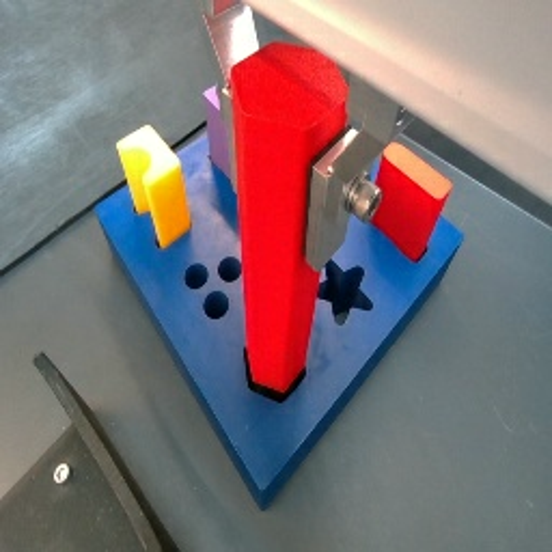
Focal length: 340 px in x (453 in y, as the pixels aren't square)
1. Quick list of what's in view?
Blue board with holes, red, yellow and purple pieces, metal gripper fingers, dark bracket-like part, grey surface
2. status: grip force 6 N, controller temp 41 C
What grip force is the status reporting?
The reported grip force is 6 N.
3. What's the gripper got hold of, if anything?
It's holding a tall red hexagonal peg.
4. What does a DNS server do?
It translates domain names into IP addresses.
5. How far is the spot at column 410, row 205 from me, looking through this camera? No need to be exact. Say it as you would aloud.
twenty-five centimetres
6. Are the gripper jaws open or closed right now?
Partly open, closed around a part
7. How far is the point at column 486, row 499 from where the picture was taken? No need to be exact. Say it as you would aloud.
twenty-four centimetres
